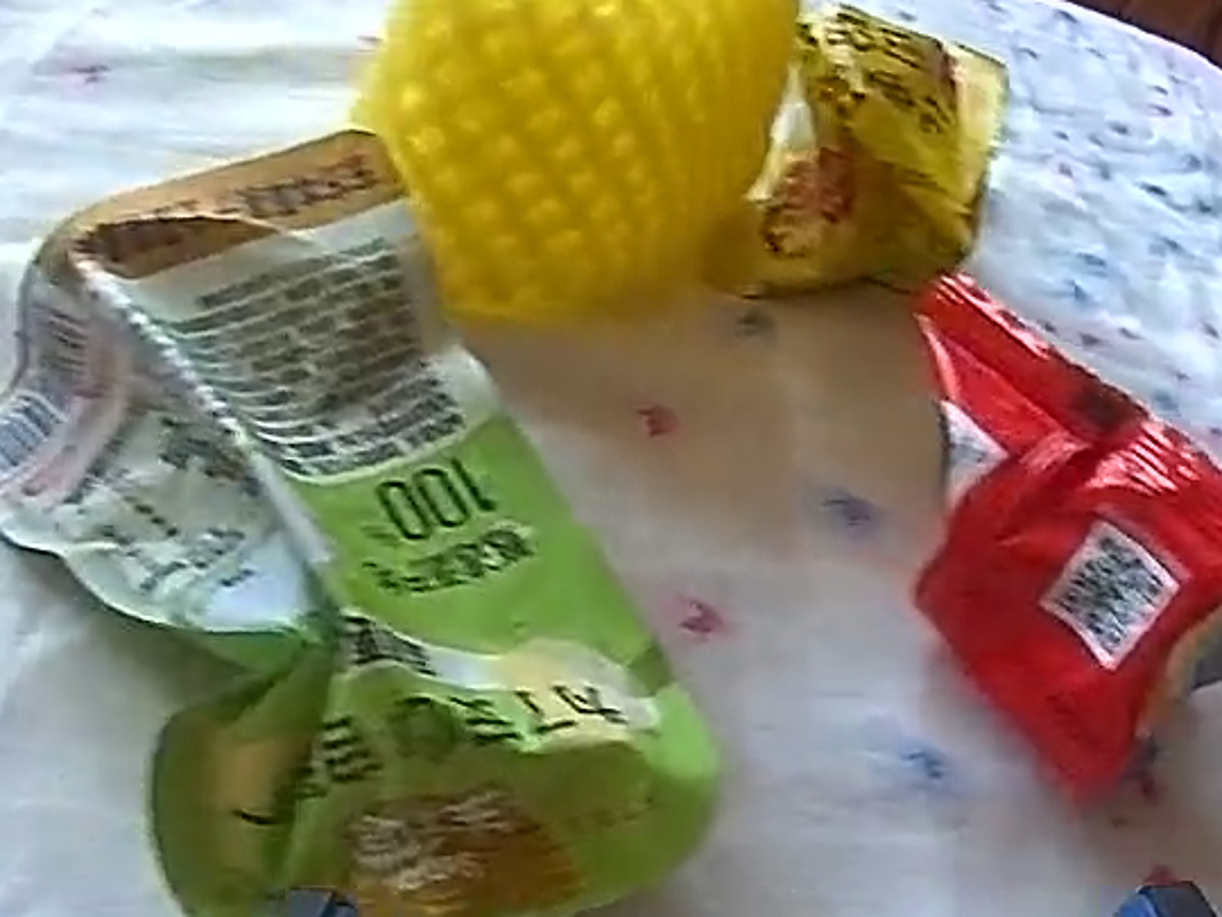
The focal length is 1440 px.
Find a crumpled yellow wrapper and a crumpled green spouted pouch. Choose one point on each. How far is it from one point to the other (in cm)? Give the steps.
Crumpled yellow wrapper: pixel (870, 159), depth ≈ 28.0 cm
Crumpled green spouted pouch: pixel (360, 635), depth ≈ 16.9 cm
Offset across the image ≈ 11.2 cm
Depth offset = 28.0 - 16.9 = 11.1 cm
Distance = sqrt(offset across the image^2 + depth offset^2) = sqrt(11.2^2 + 11.1^2) = 15.8 cm
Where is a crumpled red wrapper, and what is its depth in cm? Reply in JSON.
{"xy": [1096, 567], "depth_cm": 21.9}
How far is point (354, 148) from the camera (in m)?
0.219
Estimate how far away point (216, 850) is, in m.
0.171
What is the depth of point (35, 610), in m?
0.189
